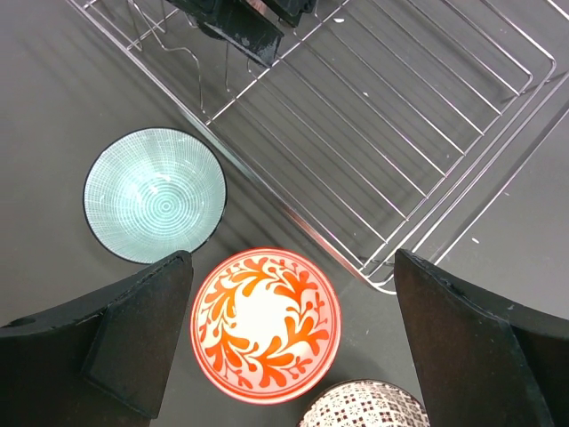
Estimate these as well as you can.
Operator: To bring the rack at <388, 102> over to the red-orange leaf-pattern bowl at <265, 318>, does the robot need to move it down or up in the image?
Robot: Down
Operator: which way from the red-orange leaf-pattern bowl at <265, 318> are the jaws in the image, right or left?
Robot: Right
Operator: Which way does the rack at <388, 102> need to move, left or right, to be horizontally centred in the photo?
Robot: Left
